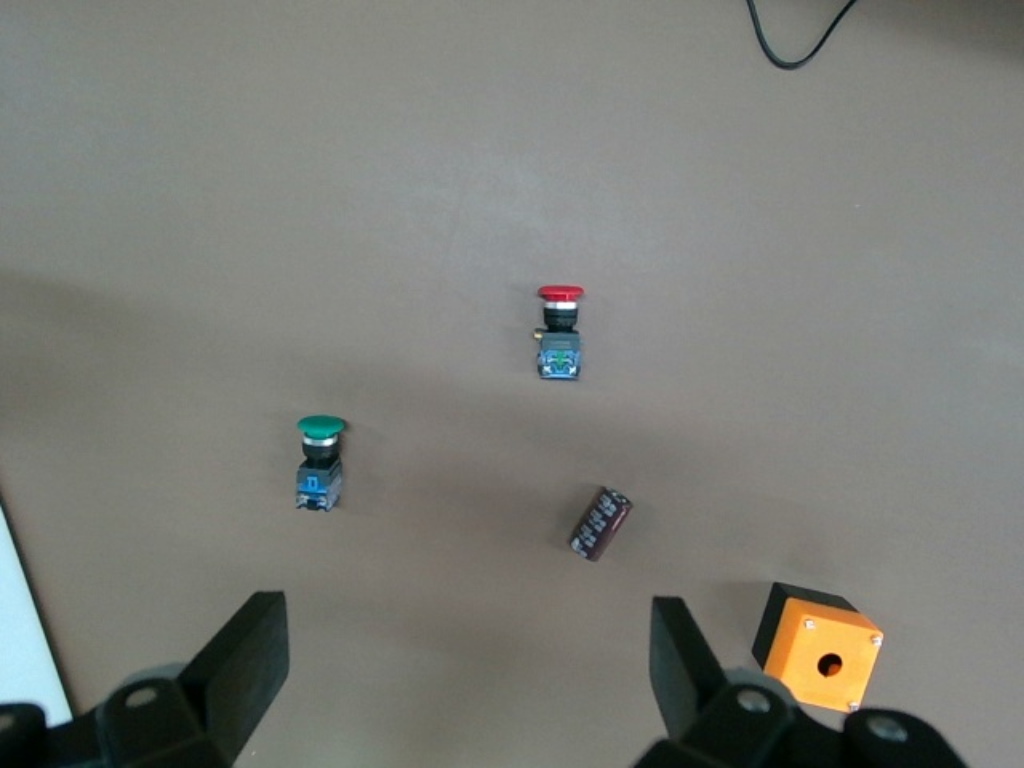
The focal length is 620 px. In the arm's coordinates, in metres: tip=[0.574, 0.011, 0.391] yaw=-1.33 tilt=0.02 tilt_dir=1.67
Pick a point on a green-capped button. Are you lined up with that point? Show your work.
Green-capped button: at (317, 428)
Spot straight below the gripper: (507, 403)
Error right in the picture ≈ -0.161 m
Error up in the picture ≈ -0.014 m
Picture right, in the arm's axes = (cos(yaw), sin(yaw)) = (cos(-1.33), sin(-1.33)) = (0.238, -0.971)
Picture up, in the arm's axes = (-sin(yaw), cos(yaw)) = (0.971, 0.238)
Move = error right × picture right + error up × picture up = -0.161 × (0.238, -0.971) + (-0.014) × (0.971, 0.238) = (-0.052, 0.153) m
Target = tip + move = (0.574, 0.011) + (-0.052, 0.153) = (0.522, 0.164) m
Distance to move = √((-0.052)² + 0.153²) = 0.162 m
Lined up (within 0.02 m)? 0.162 ≥ 0.02, so no
